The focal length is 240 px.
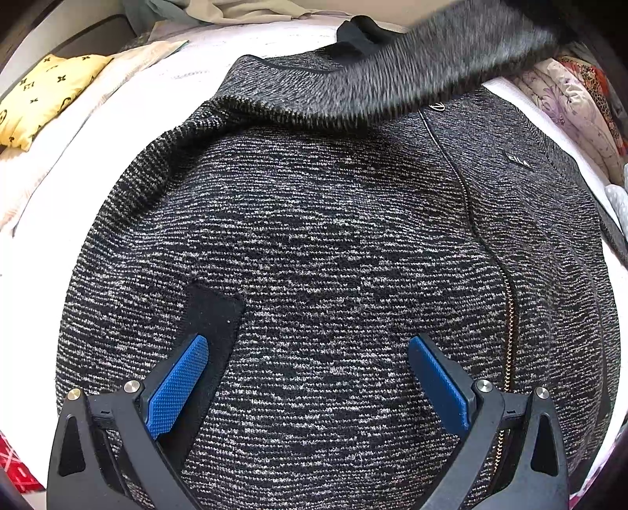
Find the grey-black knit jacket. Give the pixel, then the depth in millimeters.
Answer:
(314, 243), 122 millimeters

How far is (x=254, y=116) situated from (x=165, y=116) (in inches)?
5.93

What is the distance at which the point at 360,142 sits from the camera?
0.159m

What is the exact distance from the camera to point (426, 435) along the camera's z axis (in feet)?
0.284

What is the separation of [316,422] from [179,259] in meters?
0.105

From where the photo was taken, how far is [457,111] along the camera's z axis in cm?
22.3

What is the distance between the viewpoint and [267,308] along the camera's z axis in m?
0.113

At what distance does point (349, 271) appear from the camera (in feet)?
0.387

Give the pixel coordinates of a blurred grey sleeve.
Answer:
(412,74)

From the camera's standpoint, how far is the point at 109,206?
0.108 meters

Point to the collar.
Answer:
(361,33)

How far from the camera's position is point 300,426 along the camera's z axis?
0.291ft

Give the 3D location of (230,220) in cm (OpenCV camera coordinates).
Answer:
(-4.1, -2.4, 12.3)

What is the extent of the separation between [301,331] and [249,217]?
64mm

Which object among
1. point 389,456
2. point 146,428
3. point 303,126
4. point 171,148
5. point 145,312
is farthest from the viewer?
point 303,126

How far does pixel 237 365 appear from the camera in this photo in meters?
0.101

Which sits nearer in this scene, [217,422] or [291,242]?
[217,422]

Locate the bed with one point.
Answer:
[117,130]

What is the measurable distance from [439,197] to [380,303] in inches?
3.66

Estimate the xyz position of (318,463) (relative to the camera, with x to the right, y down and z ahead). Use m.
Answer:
(0.005, 0.089, 0.081)

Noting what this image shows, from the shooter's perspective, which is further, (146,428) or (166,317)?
(166,317)
